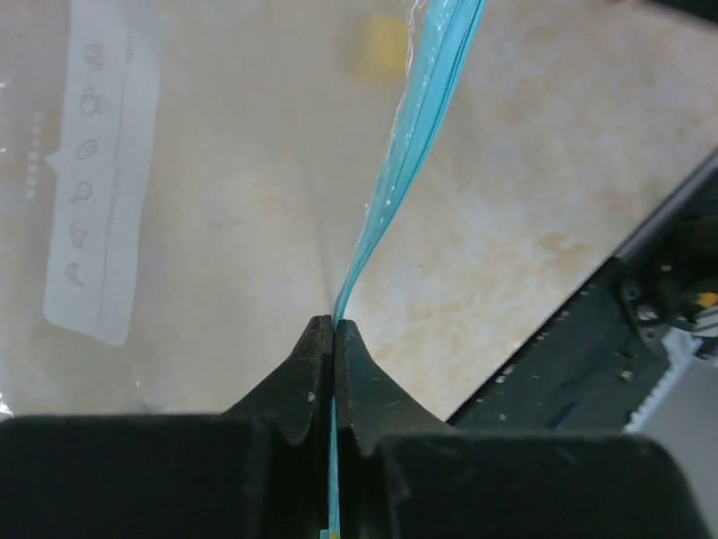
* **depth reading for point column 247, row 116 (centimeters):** 25
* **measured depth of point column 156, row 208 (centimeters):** 22
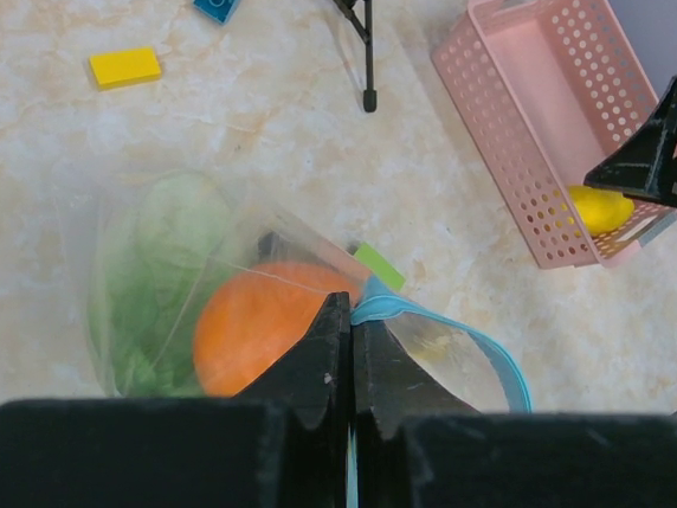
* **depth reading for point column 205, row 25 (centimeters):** 46
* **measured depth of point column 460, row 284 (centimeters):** 51
